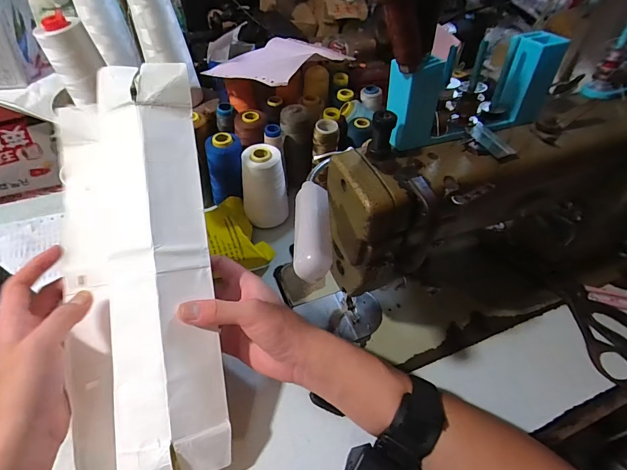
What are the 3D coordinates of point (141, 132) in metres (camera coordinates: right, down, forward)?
(-0.147, -0.088, 0.308)

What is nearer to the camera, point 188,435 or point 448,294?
point 188,435

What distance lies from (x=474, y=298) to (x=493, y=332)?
1.71 inches

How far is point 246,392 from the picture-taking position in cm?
36.2

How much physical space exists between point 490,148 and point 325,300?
25.1 cm

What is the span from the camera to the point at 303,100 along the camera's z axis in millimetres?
543

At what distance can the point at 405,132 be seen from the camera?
260 millimetres

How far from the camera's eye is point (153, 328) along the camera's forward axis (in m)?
0.286

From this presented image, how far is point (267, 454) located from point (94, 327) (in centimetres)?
19.5

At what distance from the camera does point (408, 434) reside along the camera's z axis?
11.34 inches

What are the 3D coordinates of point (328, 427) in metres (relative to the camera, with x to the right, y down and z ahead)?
(0.015, 0.183, 0.342)

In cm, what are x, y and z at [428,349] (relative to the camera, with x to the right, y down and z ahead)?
(12.8, 12.8, 40.1)

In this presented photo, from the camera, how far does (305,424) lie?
34.6 cm

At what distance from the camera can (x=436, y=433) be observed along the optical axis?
0.286 m

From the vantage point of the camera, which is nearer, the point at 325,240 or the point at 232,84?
the point at 325,240

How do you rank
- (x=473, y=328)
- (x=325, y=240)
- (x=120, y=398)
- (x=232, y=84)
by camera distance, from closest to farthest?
(x=325, y=240)
(x=120, y=398)
(x=473, y=328)
(x=232, y=84)

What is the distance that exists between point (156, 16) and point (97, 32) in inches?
7.70

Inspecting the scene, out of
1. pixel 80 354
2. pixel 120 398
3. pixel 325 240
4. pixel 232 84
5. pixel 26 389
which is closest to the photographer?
pixel 325 240

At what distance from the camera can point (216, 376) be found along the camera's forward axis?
30.5 cm

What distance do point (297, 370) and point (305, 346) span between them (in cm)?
2.6

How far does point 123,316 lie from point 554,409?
1.362ft

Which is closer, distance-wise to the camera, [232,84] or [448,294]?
[448,294]

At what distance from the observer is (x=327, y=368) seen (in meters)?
0.310
